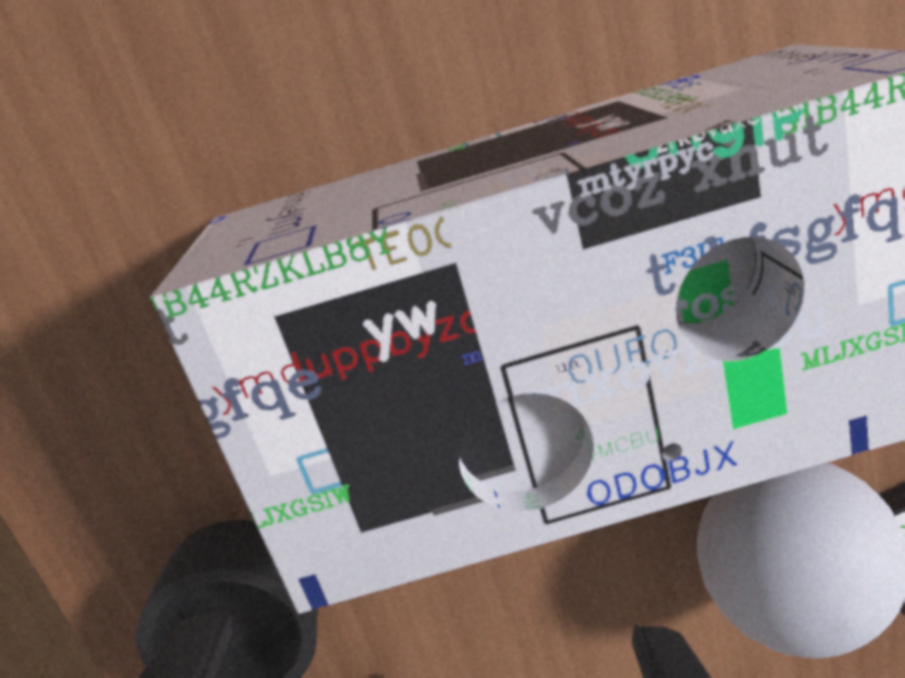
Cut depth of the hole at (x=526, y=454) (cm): 0.8 cm
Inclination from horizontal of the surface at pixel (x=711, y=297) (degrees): 0 degrees
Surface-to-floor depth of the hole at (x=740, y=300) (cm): 2.2 cm
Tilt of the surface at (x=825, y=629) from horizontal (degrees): 12 degrees
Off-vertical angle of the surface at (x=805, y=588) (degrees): 56 degrees
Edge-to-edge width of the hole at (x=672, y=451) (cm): 0.4 cm
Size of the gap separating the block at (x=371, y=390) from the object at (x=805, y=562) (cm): 2.9 cm
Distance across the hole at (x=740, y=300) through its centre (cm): 2.7 cm
